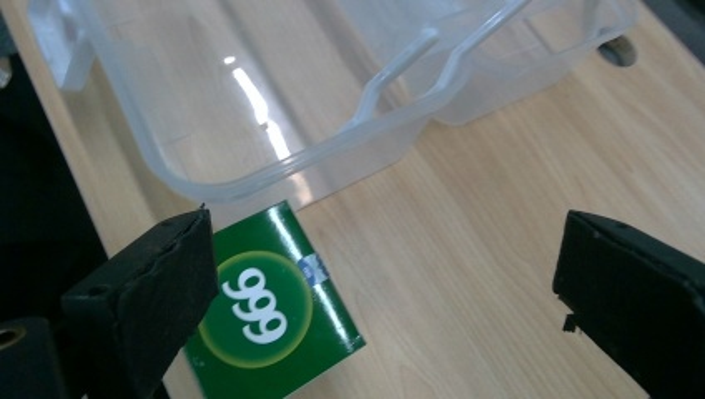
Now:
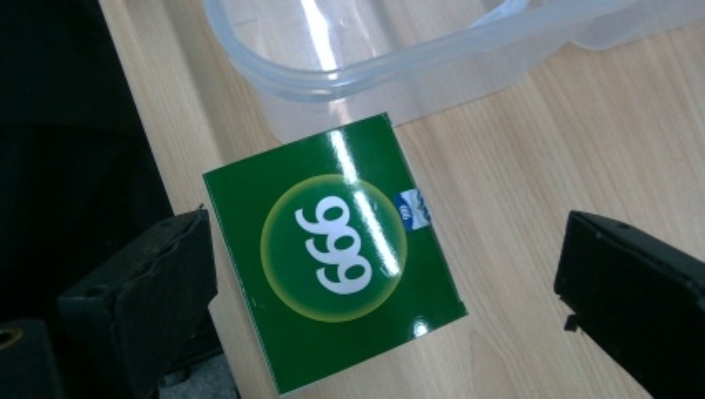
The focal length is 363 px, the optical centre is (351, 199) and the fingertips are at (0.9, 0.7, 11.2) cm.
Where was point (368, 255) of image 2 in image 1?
[282, 309]
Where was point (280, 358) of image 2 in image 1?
out of view
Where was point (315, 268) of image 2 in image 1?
[241, 326]
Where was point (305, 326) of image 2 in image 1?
[237, 375]
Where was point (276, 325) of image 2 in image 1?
[215, 378]
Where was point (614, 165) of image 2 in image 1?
[493, 208]
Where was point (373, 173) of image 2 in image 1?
[281, 246]
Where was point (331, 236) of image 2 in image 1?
[252, 299]
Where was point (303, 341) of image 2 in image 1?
[237, 388]
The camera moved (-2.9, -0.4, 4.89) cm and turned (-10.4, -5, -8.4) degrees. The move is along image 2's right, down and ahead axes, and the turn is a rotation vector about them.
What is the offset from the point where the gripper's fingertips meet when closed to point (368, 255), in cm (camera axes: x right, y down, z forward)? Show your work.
Match in image 1: (282, 309)
Lens distortion: small
With the camera's turn undone = (282, 309) rotated by (10.4, 5, 8.4) degrees = (306, 231)
Shift in x = 306 - 368 = -62 px
Pixels from centre = 306 - 351 = -45 px
Depth = (focal length * move right - pixels from centre * move ahead) / shift = (363 * (-2.9) - (-45) * 4.89) / (-62) = (-1052.7 - (-220.05)) / (-62) = -832.65 / (-62) = 13.4 cm
Right of the camera = (x - centre x) * depth / focal length = (368 - 351) * 13.4 / 363 = 0.6 cm
Down from the camera = (y - centre y) * depth / focal length = (255 - 199) * 13.4 / 363 = 2.1 cm
From the fingertips = (right, down, depth) - fingertips = (0.6, 2.1, 13.4) - (0.9, 0.7, 11.2) = (-0.3, 1.4, 2.2) cm
Is that point where the fingertips would close? no
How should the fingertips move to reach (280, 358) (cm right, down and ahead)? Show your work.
Match in image 1: out of view, so can't triangulate
Depth ~ 12.7 cm
Right of the camera = (x - centre x) * depth / focal length = (280 - 351) * 12.7 / 363 = -2.5 cm
Down from the camera = (y - centre y) * depth / focal length = (358 - 199) * 12.7 / 363 = 5.6 cm
From the fingertips = (right, down, depth) - fingertips = (-2.5, 5.6, 12.7) - (0.9, 0.7, 11.2) = (-3.4, 4.9, 1.5) cm
Is that point where the fingertips would close? no
